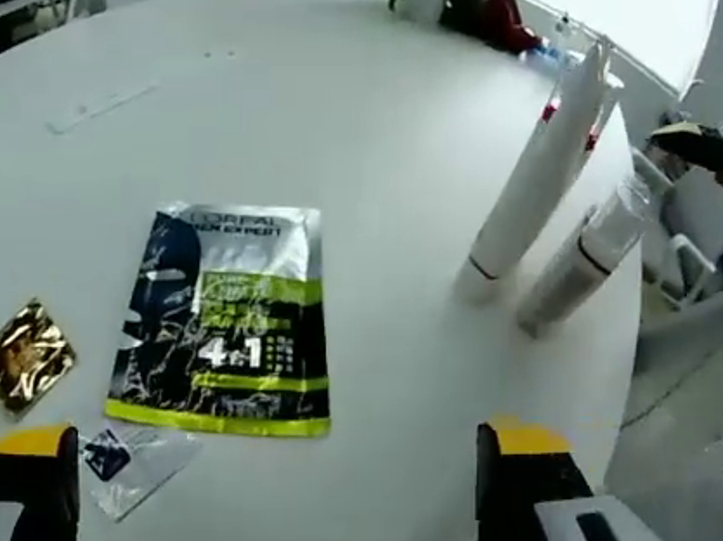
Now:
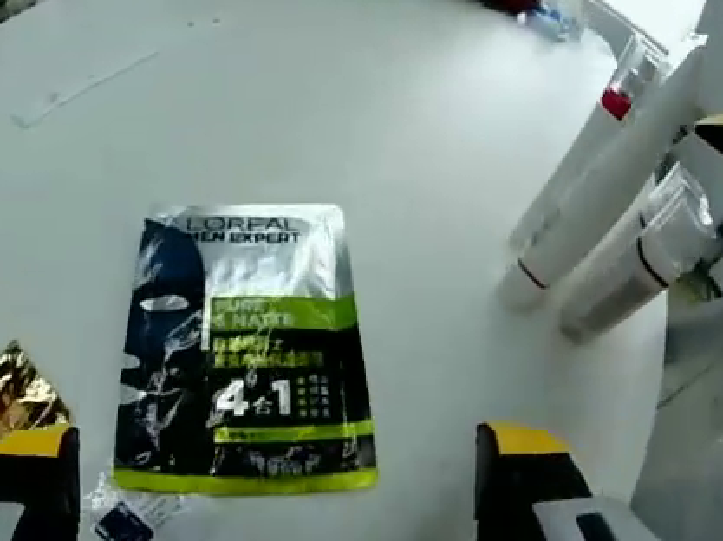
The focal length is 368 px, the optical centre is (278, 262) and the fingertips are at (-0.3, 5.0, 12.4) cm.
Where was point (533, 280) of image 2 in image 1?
[482, 272]
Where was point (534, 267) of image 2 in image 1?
[483, 261]
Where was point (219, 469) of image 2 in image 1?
[195, 407]
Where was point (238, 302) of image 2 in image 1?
[225, 277]
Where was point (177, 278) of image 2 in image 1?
[178, 257]
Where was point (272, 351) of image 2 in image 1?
[249, 315]
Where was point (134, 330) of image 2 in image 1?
[138, 293]
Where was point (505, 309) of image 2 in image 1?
[461, 301]
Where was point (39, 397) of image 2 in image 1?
[50, 343]
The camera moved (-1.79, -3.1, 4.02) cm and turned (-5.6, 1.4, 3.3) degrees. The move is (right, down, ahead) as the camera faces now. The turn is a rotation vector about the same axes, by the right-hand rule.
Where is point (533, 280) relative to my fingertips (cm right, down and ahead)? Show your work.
Match in image 1: (482, 272)
Lens distortion: too large to triangulate
Depth by eye: about 16.3 cm
Right of the camera: about 13.7 cm
Down from the camera: about 1.0 cm
From the fingertips = (right, down, depth) - fingertips = (13.7, 1.0, 16.3) - (-0.3, 5.0, 12.4) = (14.0, -4.0, 3.9) cm
Between the fingers? no
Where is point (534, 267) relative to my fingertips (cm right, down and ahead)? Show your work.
Match in image 1: (483, 261)
Lens distortion: too large to triangulate
Depth by eye: about 15.9 cm
Right of the camera: about 13.5 cm
Down from the camera: about 0.3 cm
From the fingertips = (right, down, depth) - fingertips = (13.5, 0.3, 15.9) - (-0.3, 5.0, 12.4) = (13.8, -4.7, 3.5) cm
Between the fingers? no
